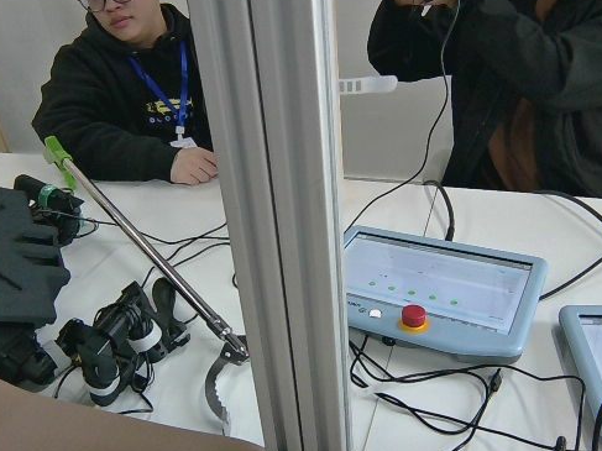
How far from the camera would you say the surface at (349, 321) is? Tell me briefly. The surface at (349, 321) sits 70.8 centimetres from the camera.
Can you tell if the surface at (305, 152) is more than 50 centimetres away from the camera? no
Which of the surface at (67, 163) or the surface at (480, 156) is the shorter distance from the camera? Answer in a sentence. Between the surface at (67, 163) and the surface at (480, 156), the one closer to the camera is the surface at (67, 163).
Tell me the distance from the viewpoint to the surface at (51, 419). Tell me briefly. The surface at (51, 419) is at a depth of 52.3 centimetres.
